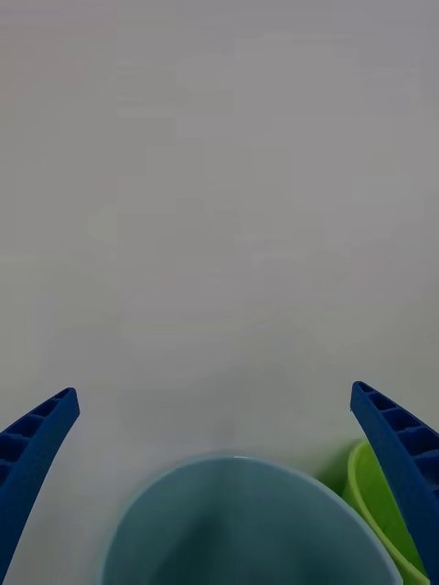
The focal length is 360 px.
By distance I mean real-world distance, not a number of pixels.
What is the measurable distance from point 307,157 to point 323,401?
7.35 inches

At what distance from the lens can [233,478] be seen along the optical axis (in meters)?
0.269

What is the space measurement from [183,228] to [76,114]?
0.276ft

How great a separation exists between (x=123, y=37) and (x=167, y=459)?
271mm

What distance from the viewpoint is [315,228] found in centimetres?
23.8

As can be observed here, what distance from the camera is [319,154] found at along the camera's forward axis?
0.228 m

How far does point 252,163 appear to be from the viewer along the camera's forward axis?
22.0cm

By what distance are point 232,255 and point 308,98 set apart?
0.350 feet

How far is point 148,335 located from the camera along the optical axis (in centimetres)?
23.0

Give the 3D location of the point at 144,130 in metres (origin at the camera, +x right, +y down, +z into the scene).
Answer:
(-0.041, -0.093, 0.203)

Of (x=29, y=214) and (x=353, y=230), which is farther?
(x=353, y=230)

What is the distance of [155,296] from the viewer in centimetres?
22.3

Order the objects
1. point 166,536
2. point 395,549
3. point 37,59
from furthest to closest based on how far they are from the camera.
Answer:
point 166,536 → point 395,549 → point 37,59

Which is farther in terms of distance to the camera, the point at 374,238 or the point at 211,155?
the point at 374,238

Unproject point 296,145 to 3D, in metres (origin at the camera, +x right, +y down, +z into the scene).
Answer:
(0.049, -0.093, 0.224)

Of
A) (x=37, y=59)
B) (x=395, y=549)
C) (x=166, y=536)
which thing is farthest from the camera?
(x=166, y=536)

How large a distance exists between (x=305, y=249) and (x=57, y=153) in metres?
0.160

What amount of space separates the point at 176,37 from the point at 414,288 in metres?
0.237

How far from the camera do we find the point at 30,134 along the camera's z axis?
0.632 feet

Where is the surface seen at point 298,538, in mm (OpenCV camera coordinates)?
(60, 182, 265)

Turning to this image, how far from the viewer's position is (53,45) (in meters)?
0.186

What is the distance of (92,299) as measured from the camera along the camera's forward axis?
0.701 ft

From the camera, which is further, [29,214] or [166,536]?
[166,536]
